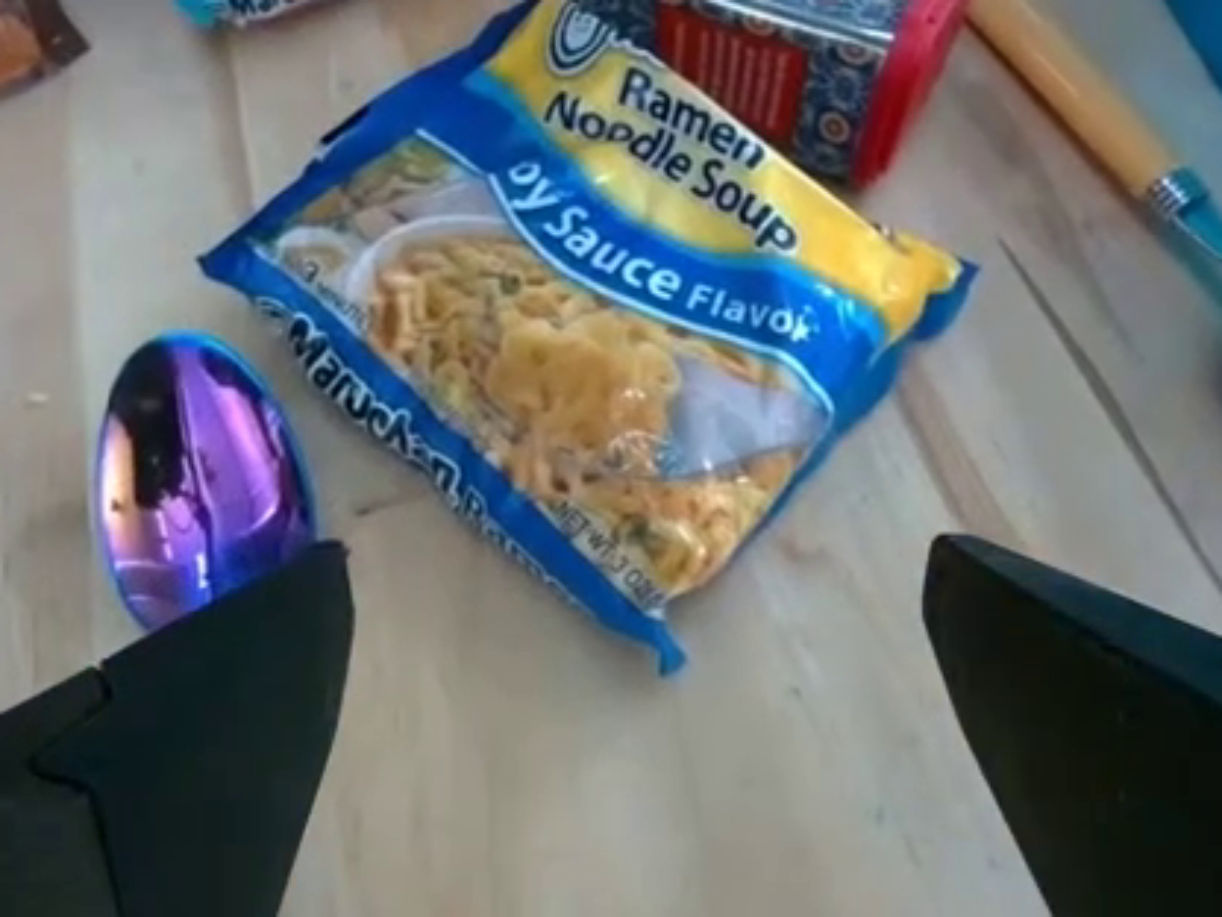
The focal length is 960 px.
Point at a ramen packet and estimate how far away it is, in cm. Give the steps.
Location: (609, 318)
Edges: (431, 475), (718, 106)
Size in pixels = sqrt((718 - 431)**2 + (475 - 106)**2) = 467 px
True size ~ 9.5 cm
Depth = focal length * true size / size in pixels = 960 * 9.5 / 467 = 19.5 cm
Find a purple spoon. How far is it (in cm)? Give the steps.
Location: (204, 489)
Edges: (94, 509), (287, 429)
Size in pixels = sqrt((287 - 94)**2 + (509 - 429)**2) = 209 px
True size ~ 4.1 cm
Depth = focal length * true size / size in pixels = 960 * 4.1 / 209 = 18.8 cm
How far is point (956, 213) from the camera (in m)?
0.238
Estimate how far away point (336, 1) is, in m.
0.284
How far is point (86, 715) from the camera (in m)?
0.066
